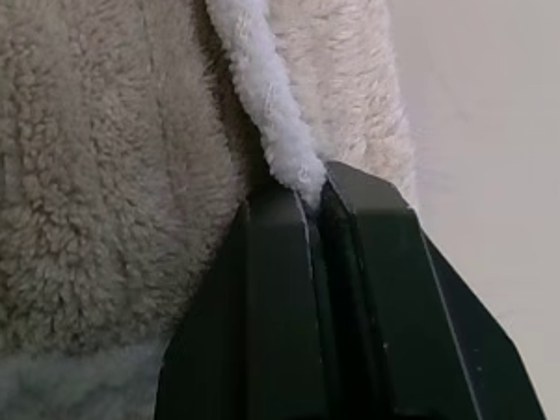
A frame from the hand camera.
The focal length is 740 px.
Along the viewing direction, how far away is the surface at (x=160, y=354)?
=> 0.085 m
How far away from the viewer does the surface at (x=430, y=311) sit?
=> 0.068 m
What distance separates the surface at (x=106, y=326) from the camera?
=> 0.077 m
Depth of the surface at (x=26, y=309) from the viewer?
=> 0.070 m
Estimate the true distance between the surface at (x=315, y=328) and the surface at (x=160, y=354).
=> 0.026 m
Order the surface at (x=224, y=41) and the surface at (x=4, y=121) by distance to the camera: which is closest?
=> The surface at (x=4, y=121)
